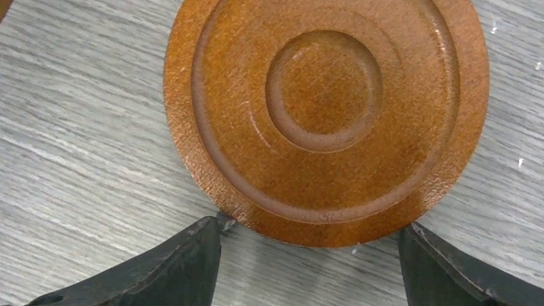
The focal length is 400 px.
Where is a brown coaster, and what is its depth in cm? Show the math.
Location: (327, 61)
Opposite edges: (165, 101), (486, 101)
Size in the image = 486 - 165 = 321 px
Actual size ≈ 10.9 cm
Depth = focal length · actual size / size in the image = 400 · 10.9 / 321 = 13.6 cm
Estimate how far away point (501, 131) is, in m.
0.14
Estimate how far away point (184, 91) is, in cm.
13.4
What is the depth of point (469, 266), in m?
0.10
